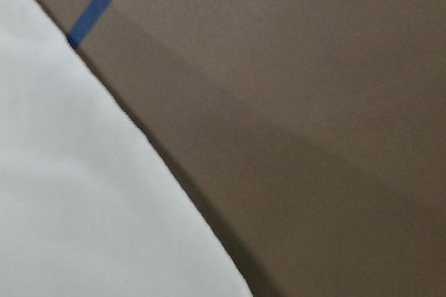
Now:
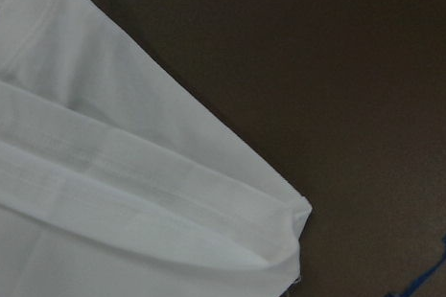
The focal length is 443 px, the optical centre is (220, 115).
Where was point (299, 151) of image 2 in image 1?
out of view
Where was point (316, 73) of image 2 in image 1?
out of view
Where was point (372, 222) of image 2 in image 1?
out of view
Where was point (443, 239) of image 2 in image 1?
out of view
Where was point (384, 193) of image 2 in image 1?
out of view
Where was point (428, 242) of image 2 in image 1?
out of view
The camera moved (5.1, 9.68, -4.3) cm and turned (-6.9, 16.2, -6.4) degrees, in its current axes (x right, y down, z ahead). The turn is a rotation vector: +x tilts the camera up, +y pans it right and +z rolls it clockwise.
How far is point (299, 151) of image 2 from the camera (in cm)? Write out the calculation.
Same point in image 1: out of view, so can't triangulate
Depth ≈ 24.8 cm
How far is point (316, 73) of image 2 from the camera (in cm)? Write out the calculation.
Same point in image 1: out of view, so can't triangulate
Depth ≈ 24.8 cm
